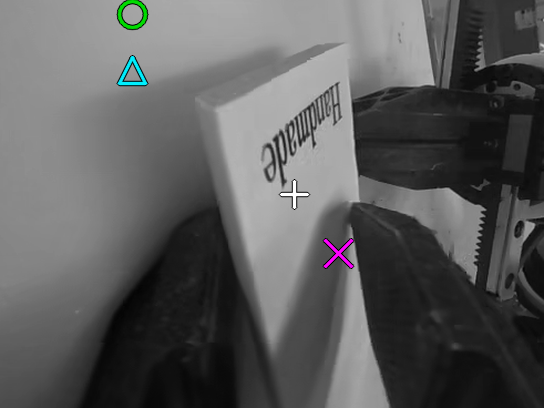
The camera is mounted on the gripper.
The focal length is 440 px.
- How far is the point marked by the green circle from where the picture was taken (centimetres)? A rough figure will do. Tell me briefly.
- The point marked by the green circle sits about 7cm away.
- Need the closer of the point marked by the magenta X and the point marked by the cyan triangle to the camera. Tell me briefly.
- Should be the point marked by the cyan triangle.
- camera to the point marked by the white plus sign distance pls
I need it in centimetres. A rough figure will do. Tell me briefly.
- 8cm, roughly.
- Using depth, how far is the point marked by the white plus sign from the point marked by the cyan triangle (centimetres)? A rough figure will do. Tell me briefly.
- Estimated: 3cm.
